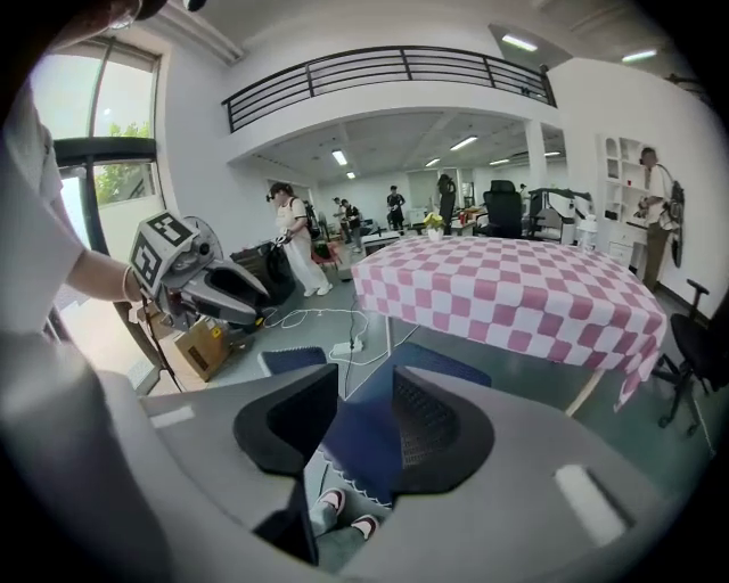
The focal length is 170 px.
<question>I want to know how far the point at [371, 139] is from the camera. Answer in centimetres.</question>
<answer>308.9 cm</answer>
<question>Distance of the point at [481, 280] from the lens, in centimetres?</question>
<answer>45.0 cm</answer>
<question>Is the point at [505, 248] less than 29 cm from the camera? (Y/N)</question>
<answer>N</answer>
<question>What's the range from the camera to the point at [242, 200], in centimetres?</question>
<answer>246.5 cm</answer>
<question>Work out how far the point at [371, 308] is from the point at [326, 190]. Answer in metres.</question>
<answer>5.769 m</answer>
